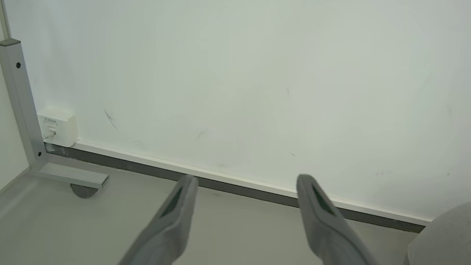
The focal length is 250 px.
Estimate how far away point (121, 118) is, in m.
0.719
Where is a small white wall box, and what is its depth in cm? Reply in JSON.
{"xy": [57, 128], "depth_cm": 69.3}
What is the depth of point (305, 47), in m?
0.584
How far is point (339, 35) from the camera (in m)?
0.566
